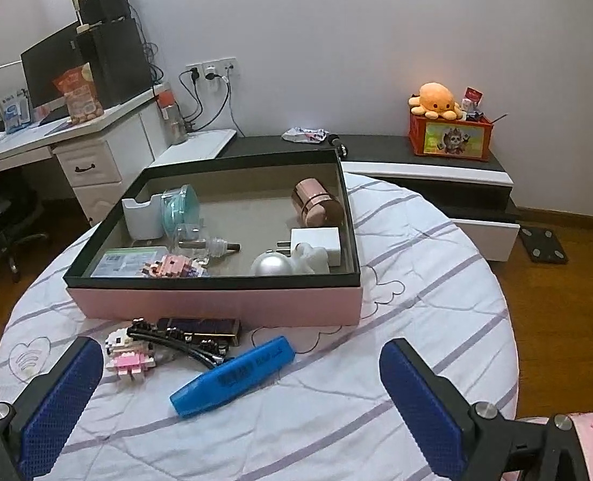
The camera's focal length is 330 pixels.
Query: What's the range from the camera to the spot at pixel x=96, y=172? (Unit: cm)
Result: 109.9 cm
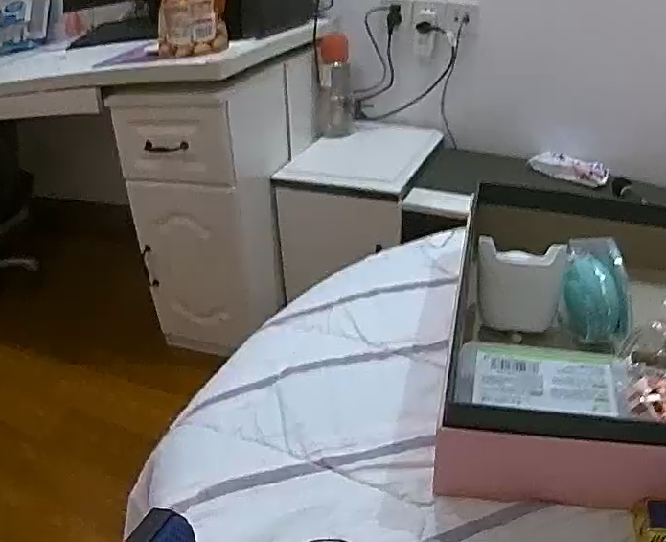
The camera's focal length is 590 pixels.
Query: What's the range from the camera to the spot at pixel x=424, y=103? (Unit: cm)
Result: 148.1 cm
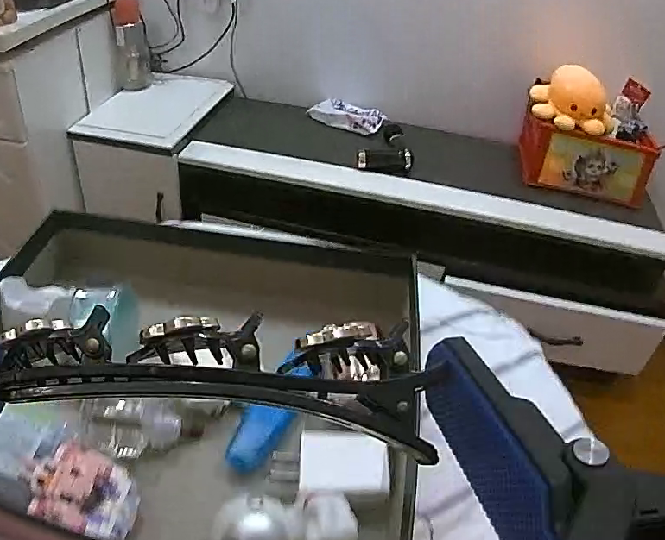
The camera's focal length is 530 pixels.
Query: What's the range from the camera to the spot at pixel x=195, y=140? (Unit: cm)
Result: 120.5 cm
